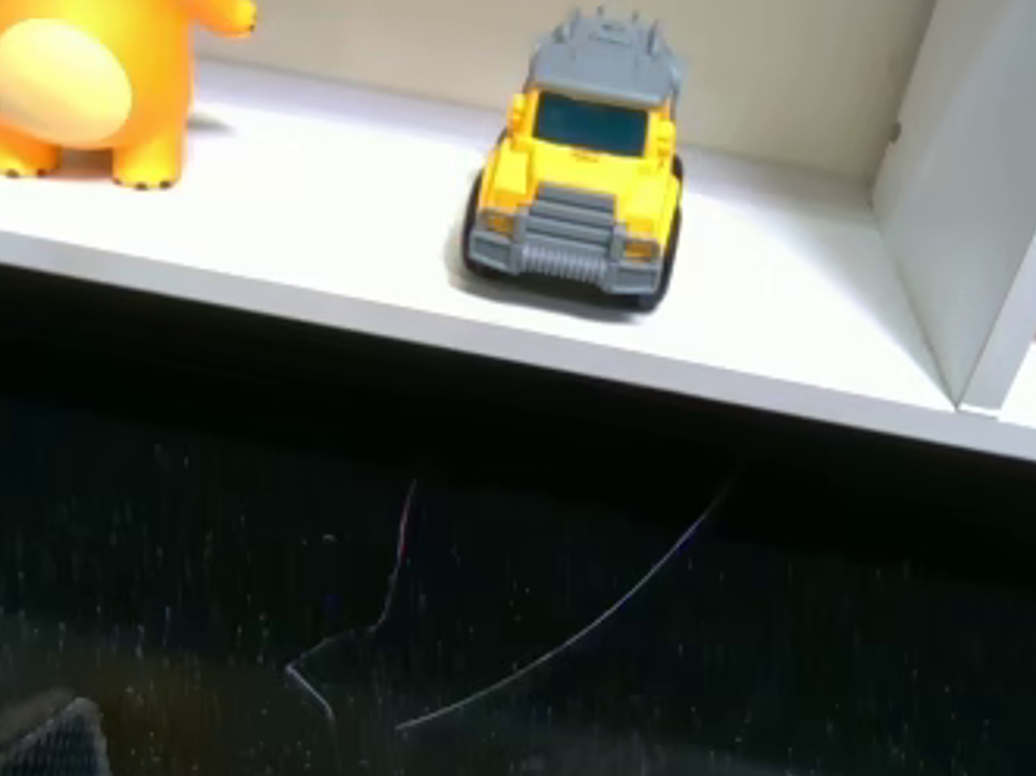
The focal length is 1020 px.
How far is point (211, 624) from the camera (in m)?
0.307
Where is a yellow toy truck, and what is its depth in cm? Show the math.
Location: (574, 204)
Edges: (503, 134), (680, 173)
Apparent span = sqrt((680 - 503)**2 + (173 - 134)**2) = 181 px
Physical span ~ 5.2 cm
Depth = focal length * physical span / apparent span = 1020 * 5.2 / 181 = 29.3 cm
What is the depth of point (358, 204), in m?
0.350
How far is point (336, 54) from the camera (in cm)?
44.6
